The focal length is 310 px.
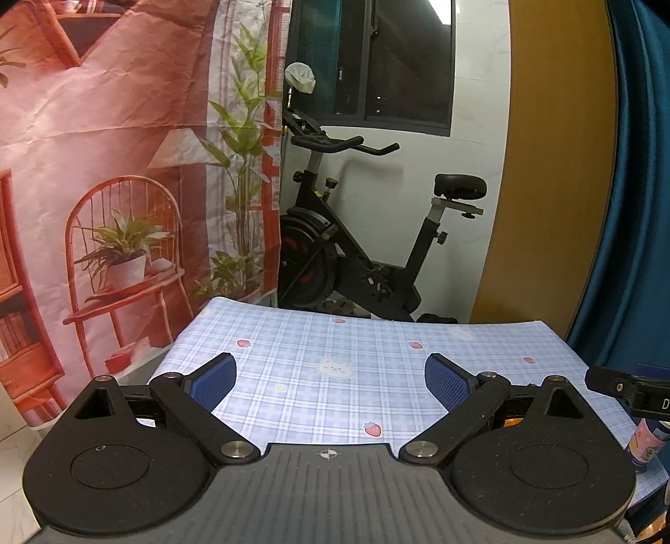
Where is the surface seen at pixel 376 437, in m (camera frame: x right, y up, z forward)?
(0.060, -0.220, 0.399)

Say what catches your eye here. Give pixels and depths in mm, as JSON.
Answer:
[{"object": "printed backdrop", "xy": [105, 188], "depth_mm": 650}]

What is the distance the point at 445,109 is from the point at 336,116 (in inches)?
23.96

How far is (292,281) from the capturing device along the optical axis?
1.521 meters

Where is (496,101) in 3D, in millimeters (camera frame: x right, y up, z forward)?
(705, 781, 1047)

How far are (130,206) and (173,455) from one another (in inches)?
35.92

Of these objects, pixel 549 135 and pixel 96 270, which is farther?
pixel 96 270

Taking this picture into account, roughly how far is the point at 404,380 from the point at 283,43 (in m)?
1.310

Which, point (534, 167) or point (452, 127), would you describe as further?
point (452, 127)

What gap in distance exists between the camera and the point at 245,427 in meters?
0.396

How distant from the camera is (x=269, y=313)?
695 mm

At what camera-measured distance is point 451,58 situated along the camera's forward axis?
1152 mm

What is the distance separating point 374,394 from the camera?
48.1 centimetres

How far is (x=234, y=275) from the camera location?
1192 mm

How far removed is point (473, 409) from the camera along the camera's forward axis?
0.239ft

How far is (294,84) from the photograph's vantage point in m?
1.520

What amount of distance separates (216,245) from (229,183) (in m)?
0.233

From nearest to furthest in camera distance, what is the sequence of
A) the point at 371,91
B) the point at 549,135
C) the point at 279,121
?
the point at 549,135
the point at 279,121
the point at 371,91
